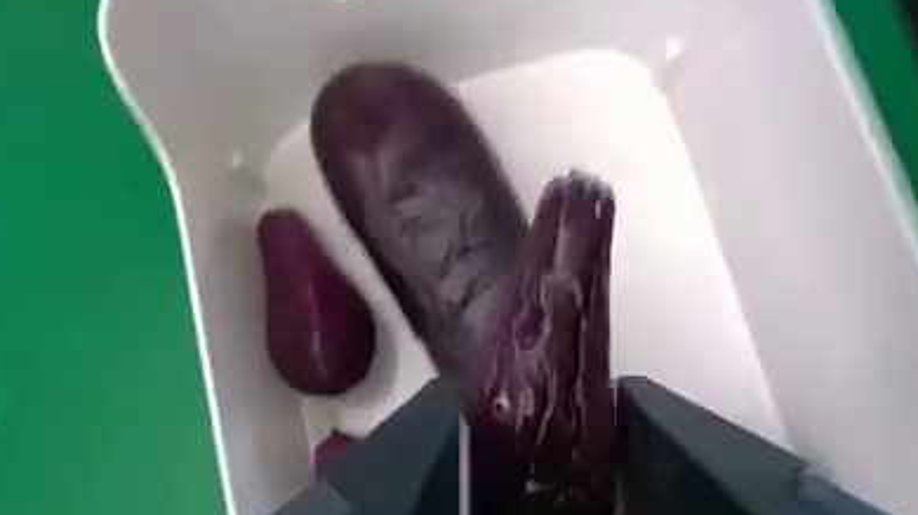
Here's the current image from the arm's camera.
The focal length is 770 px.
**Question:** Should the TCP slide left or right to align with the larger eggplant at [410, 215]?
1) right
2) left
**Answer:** 2) left

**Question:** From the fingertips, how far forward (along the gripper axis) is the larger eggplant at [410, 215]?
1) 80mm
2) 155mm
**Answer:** 1) 80mm

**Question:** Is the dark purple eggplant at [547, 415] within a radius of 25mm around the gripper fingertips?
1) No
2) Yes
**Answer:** 2) Yes

